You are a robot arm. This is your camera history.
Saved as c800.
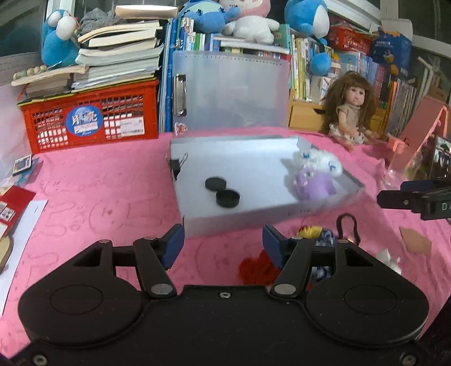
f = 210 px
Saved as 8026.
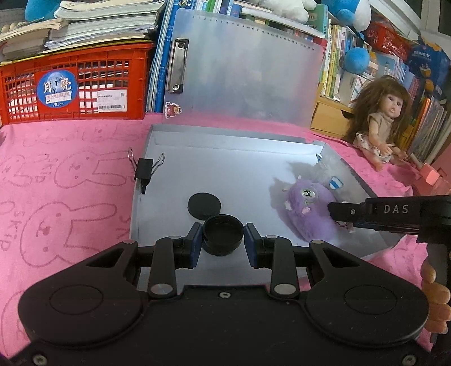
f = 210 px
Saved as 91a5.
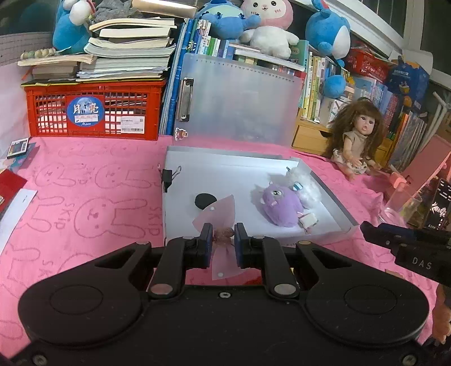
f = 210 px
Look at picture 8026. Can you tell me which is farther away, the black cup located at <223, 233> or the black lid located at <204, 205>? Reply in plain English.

That's the black lid.

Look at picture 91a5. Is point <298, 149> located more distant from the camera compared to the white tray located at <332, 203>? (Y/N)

Y

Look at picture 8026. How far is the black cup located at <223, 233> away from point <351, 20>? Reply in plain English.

About 58.6 centimeters apart.

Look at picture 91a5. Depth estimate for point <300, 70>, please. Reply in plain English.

About 49.2 centimeters.

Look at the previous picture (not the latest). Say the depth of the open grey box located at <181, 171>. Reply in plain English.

Roughly 24.4 centimeters.

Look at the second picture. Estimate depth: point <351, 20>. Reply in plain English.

The depth is 34.8 centimeters.

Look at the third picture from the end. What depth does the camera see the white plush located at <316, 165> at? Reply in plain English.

I'd estimate 32.5 centimeters.

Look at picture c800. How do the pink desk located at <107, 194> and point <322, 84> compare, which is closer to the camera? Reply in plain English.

The pink desk located at <107, 194>, I think.

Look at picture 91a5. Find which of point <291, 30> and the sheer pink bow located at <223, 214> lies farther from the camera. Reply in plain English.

I'd go with point <291, 30>.

